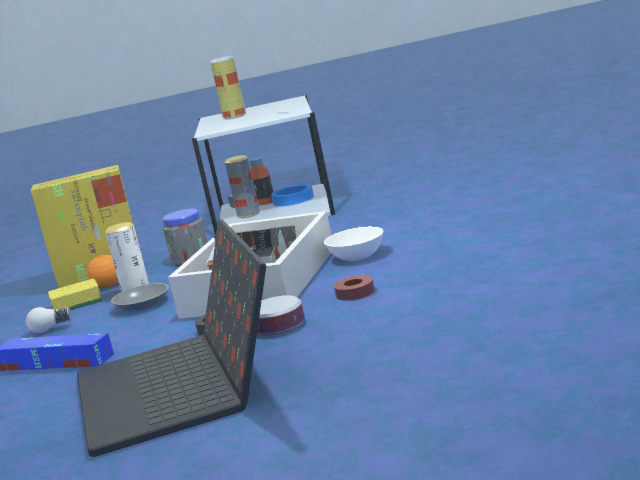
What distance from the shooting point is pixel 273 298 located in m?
1.62

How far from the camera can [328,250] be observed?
6.269 ft

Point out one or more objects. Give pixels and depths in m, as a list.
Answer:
- bulb [46, 318]: 1.796 m

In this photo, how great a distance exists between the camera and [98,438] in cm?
129.9

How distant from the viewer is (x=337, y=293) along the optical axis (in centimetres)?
165.6

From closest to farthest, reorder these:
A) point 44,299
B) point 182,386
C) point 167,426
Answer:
point 167,426 → point 182,386 → point 44,299

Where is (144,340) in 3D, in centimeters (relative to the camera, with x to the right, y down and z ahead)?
(-28.5, 16.3, 166.3)

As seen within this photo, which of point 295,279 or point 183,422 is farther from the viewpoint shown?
point 295,279

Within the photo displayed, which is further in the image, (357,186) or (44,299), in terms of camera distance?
(357,186)

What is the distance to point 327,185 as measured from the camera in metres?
2.18

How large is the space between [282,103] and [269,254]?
0.73 meters

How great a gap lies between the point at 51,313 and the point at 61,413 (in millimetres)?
398

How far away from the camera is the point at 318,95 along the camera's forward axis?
4.10 meters

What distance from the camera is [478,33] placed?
5092 millimetres

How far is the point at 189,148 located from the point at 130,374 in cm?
205.1

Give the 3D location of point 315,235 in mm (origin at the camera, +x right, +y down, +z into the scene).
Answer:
(-8, -8, 1848)

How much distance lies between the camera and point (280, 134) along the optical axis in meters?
3.37

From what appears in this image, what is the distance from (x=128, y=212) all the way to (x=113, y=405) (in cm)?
70.6
